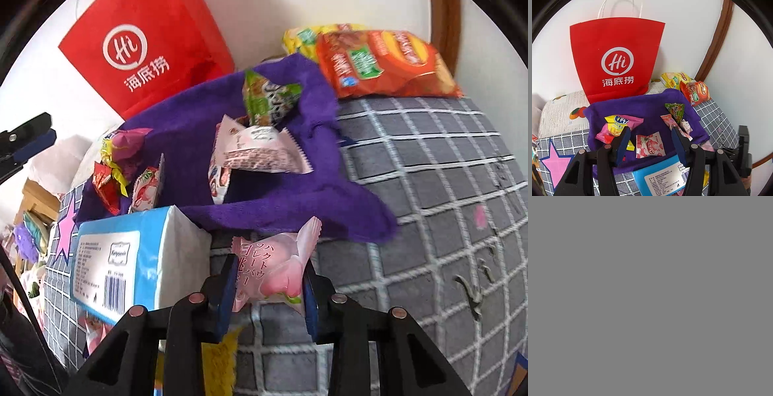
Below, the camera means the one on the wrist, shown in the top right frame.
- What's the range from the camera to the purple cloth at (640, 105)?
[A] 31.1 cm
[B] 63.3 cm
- [A] 31.1 cm
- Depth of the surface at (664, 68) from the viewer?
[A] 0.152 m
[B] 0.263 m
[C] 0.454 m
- [C] 0.454 m
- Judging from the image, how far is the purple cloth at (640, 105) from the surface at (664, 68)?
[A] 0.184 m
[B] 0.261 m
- [B] 0.261 m
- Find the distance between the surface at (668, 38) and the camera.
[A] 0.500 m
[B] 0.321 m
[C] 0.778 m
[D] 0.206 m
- [B] 0.321 m
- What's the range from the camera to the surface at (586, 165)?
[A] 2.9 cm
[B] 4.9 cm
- [B] 4.9 cm
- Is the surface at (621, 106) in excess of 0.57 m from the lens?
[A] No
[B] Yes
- [A] No
